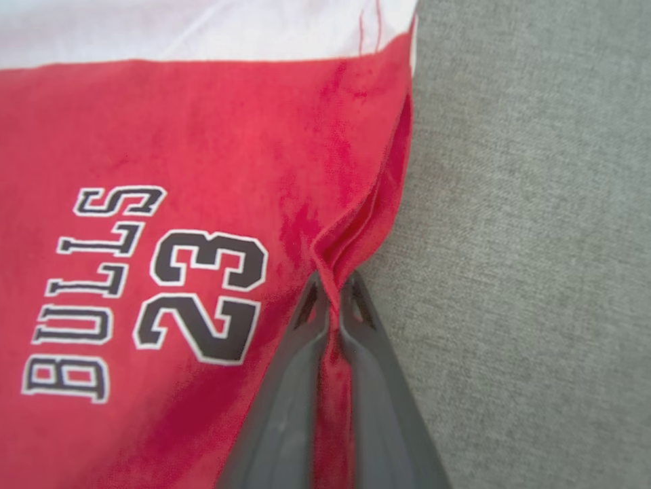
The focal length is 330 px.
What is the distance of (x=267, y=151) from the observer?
0.105 m

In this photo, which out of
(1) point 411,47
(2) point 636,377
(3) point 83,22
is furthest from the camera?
(3) point 83,22

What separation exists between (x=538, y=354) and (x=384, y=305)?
0.045 meters

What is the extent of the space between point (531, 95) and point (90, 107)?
5.67 inches

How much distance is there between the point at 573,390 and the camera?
0.274ft

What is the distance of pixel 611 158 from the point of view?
0.297ft

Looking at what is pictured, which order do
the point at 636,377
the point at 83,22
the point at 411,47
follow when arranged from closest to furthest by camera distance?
1. the point at 636,377
2. the point at 411,47
3. the point at 83,22

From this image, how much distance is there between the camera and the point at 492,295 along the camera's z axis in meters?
0.090

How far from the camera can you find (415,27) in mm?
106

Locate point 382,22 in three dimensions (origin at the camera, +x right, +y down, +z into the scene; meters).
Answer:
(0.018, -0.070, 0.108)

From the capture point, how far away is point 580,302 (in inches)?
3.40

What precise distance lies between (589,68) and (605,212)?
4.4 cm

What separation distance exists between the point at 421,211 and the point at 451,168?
1.5 cm

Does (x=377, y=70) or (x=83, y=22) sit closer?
(x=377, y=70)

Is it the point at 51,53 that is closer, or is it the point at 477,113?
the point at 477,113

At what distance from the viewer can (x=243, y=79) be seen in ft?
0.371

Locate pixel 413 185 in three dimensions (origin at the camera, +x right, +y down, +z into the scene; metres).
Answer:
(0.026, -0.017, 0.099)

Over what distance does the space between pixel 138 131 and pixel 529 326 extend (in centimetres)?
13.5

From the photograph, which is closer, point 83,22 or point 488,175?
point 488,175

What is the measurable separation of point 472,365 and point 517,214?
1.76 inches

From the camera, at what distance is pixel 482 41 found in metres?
0.103

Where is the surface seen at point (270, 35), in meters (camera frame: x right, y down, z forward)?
(-0.018, -0.068, 0.114)

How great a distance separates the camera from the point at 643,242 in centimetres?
8.6
